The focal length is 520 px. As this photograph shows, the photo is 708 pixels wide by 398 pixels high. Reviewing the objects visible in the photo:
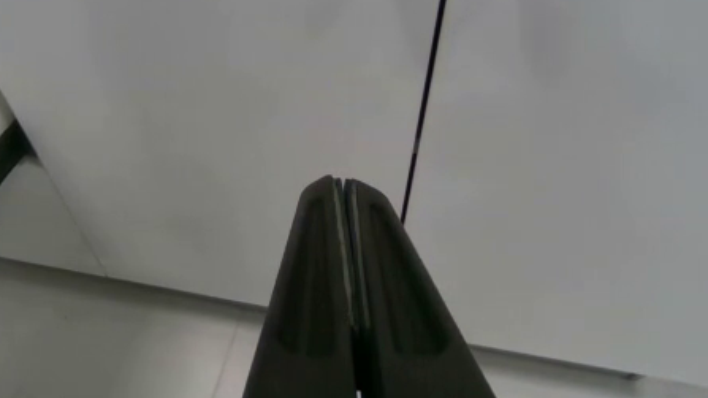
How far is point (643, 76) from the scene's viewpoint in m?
0.363

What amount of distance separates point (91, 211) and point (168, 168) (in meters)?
0.155

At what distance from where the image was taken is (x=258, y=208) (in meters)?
0.531

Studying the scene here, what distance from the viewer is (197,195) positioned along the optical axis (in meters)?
0.529

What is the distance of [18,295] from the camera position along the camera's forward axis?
0.782 metres

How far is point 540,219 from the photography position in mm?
484

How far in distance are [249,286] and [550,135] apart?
0.412m

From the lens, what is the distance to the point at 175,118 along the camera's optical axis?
0.447 m

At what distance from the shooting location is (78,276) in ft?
2.659

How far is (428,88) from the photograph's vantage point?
391mm

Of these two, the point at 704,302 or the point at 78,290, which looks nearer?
the point at 704,302

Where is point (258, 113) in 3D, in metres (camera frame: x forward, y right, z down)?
(0.429, -0.080, -0.071)

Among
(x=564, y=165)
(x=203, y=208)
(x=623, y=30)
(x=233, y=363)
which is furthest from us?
(x=233, y=363)

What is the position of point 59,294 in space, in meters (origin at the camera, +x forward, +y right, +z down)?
(0.788, -0.472, 0.152)

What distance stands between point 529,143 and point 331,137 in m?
0.156

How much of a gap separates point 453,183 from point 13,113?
451mm

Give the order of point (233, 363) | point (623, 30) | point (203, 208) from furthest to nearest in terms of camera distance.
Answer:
1. point (233, 363)
2. point (203, 208)
3. point (623, 30)

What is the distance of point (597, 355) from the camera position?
2.176 feet

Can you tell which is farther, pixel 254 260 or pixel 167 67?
pixel 254 260

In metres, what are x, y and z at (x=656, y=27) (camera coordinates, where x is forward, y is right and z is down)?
(0.337, 0.183, -0.104)

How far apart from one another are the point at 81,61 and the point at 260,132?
0.157m

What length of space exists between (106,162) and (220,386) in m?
0.377

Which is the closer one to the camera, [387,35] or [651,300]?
[387,35]
